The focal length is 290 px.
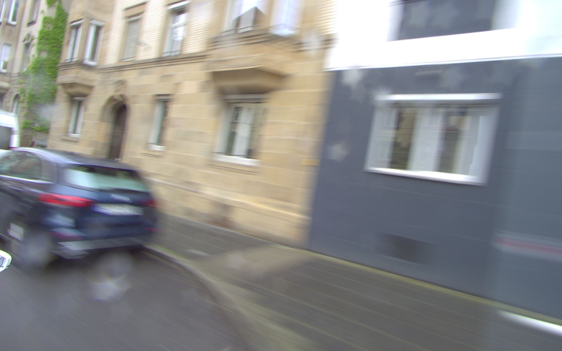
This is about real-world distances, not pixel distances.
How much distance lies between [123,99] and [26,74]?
1171 cm

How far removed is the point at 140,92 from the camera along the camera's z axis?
435 inches

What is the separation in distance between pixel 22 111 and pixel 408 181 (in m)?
22.7

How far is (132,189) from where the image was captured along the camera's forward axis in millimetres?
4258

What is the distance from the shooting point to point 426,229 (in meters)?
5.37

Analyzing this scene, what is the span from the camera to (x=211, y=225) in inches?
323

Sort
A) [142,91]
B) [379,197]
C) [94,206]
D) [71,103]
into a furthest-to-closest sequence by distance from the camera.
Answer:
1. [71,103]
2. [142,91]
3. [379,197]
4. [94,206]

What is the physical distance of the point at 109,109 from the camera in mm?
12355

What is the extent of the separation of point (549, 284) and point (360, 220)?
118 inches

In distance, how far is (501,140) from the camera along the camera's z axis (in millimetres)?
4892

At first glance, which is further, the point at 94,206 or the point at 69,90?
the point at 69,90

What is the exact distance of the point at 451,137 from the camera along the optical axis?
9.01m

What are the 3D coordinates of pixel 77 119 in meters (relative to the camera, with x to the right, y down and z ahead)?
(-10.45, -3.13, 14.76)

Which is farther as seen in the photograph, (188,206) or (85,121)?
(85,121)

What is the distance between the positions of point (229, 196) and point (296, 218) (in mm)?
2229

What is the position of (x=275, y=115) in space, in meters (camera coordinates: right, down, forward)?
(-0.17, -1.70, 7.50)

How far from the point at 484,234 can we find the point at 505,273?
0.64 m

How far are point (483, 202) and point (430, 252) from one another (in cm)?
122

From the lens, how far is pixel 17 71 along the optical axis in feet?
63.5

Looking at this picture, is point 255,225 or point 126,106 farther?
point 126,106

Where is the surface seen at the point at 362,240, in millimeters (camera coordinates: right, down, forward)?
(1644, 1140, 5940)

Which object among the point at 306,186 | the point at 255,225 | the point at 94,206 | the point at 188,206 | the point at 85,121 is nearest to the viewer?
the point at 94,206

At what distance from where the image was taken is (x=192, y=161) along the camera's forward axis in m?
9.03
